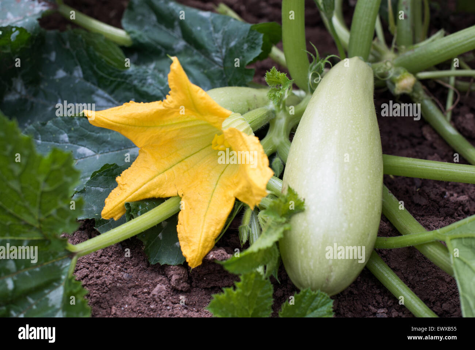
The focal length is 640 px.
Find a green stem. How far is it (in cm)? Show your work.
Pixel: (129, 228)
Opposite edges: (75, 252), (179, 204)
Apparent span = sqrt((179 - 75)^2 + (252 - 204)^2) = 115 px
Physical span: about 8.7 cm
Depth = focal length * physical span / apparent span = 640 * 8.7 / 115 = 48.4 cm
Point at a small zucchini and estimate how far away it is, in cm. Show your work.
Pixel: (334, 182)
Opposite edges: (323, 289), (349, 59)
Apparent span = sqrt((349 - 323)^2 + (289 - 59)^2) = 231 px
Physical span: about 16.8 cm
Depth = focal length * physical span / apparent span = 640 * 16.8 / 231 = 46.5 cm
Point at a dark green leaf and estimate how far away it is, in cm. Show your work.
Pixel: (84, 143)
Opposite edges: (27, 127), (134, 158)
Apparent span = sqrt((134 - 27)^2 + (158 - 127)^2) = 111 px
Physical span: about 10.3 cm
Depth = focal length * physical span / apparent span = 640 * 10.3 / 111 = 59.4 cm
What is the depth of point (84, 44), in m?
0.641
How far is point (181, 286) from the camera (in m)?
0.510
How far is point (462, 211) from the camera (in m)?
0.578
